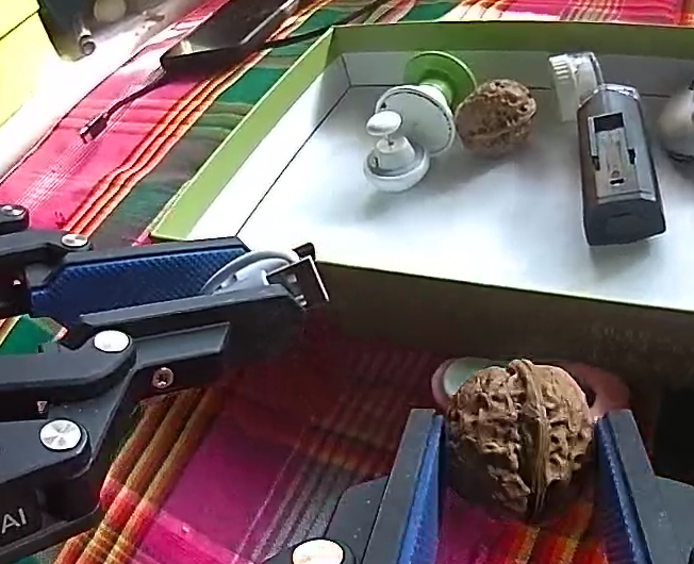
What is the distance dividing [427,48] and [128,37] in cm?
35.6

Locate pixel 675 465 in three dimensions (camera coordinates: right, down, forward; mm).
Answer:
(82, 49, 149)

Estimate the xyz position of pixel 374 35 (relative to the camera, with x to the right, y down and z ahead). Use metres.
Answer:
(0.009, -0.116, 0.296)

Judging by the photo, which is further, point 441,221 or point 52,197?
point 52,197

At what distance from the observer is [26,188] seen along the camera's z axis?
38.3 centimetres

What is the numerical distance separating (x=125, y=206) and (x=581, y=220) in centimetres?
22.4

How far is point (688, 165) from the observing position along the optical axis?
217 mm

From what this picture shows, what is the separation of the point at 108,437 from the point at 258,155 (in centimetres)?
18.2

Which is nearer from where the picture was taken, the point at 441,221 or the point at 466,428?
the point at 466,428

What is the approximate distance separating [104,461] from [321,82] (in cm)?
23.5

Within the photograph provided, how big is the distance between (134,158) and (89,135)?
46 millimetres

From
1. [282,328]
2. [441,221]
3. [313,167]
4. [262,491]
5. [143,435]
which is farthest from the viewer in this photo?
[313,167]

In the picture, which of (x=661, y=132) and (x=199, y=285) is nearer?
(x=199, y=285)

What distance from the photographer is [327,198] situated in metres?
0.27

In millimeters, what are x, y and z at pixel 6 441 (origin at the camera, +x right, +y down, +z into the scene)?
(-56, 25, 93)

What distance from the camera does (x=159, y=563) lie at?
0.18m

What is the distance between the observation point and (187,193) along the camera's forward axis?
0.787 ft

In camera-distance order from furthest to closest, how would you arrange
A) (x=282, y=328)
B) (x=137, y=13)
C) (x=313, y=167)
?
(x=137, y=13) → (x=313, y=167) → (x=282, y=328)

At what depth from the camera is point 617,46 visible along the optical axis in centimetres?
24.1

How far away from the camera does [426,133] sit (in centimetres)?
25.0

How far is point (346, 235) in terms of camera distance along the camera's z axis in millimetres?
249

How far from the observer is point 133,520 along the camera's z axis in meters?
0.19

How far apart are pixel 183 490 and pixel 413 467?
0.12 metres
